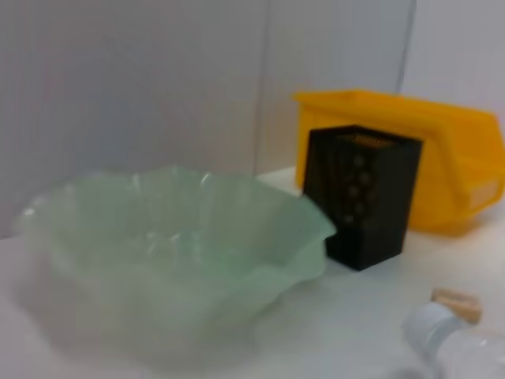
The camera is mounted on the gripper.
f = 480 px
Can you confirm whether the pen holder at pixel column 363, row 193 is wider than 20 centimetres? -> Nope
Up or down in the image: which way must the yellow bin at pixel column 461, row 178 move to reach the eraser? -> Down
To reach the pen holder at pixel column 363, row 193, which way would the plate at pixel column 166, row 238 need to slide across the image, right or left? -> Right
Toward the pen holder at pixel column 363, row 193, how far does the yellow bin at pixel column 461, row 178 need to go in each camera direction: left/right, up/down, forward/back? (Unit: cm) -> Left: 11 centimetres / down: 1 centimetre / back: 7 centimetres
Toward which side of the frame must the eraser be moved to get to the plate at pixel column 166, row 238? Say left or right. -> Left
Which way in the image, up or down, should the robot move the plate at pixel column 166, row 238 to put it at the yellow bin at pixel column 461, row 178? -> Up
